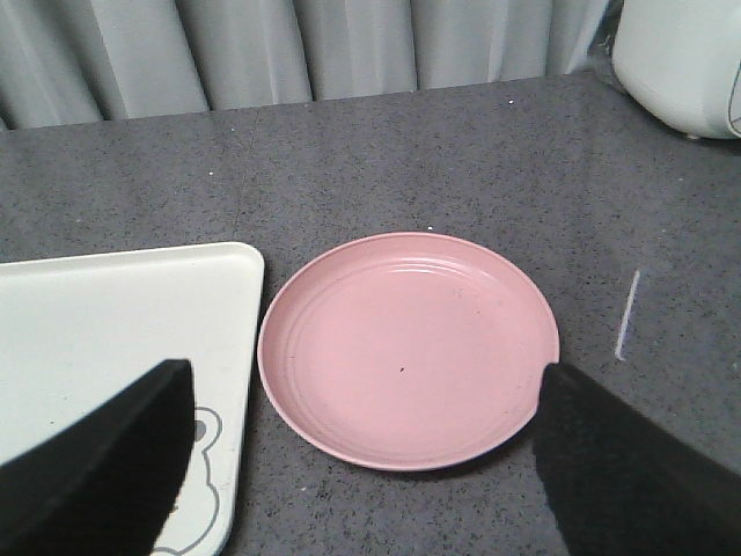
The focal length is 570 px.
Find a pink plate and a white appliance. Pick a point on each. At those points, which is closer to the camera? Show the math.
Pink plate: at (405, 349), depth ≈ 40.5 cm
White appliance: at (677, 59), depth ≈ 53.2 cm
Depths: 40.5 < 53.2
Closer to the camera: pink plate
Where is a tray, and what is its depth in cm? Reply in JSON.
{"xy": [117, 314], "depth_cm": 45.3}
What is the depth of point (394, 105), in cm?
68.9
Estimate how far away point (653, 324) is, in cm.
41.4
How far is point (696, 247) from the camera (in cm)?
46.8
